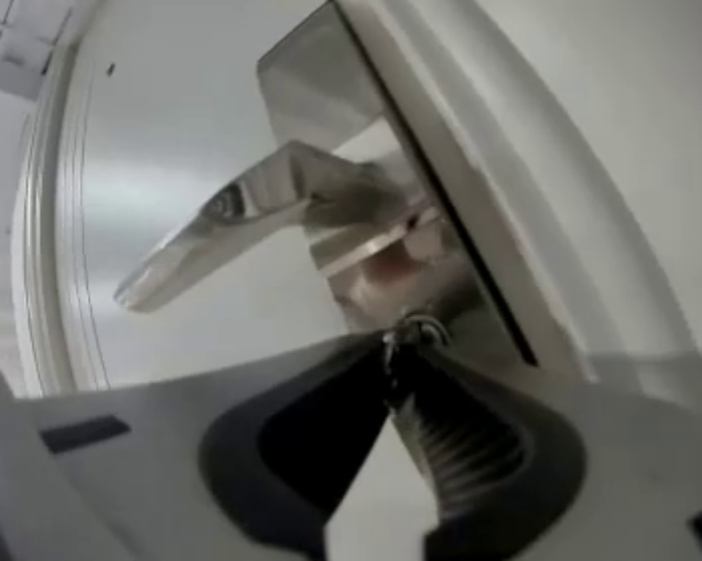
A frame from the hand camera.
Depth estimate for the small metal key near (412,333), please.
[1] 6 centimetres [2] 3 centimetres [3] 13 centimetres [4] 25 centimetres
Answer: 3
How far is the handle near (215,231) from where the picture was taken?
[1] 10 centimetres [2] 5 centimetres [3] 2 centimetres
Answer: 1
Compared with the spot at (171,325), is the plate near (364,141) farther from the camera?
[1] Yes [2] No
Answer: 2
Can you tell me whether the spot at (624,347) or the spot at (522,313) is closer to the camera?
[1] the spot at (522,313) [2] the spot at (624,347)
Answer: 2
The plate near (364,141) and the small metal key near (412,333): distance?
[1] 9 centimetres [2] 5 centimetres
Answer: 1
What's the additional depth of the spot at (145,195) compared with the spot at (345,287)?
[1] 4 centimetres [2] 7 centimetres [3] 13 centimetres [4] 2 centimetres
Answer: 3
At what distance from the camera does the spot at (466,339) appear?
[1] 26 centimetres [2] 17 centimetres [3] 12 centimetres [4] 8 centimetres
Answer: 3
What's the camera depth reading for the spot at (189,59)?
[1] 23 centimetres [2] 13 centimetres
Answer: 1
